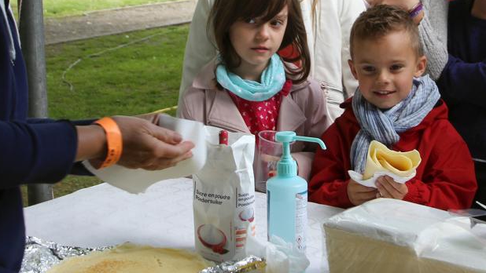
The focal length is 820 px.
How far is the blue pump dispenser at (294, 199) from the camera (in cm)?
168.6
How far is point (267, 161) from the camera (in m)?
1.763
